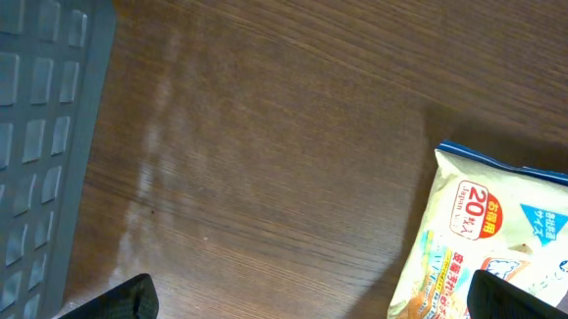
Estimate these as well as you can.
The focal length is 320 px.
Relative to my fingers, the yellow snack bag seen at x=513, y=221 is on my right.
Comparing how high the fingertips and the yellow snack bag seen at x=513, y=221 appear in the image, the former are lower.
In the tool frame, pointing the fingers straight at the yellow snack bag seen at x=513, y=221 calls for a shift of 5 in right and 2 in down.
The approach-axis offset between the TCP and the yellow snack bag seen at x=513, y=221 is 4 in.
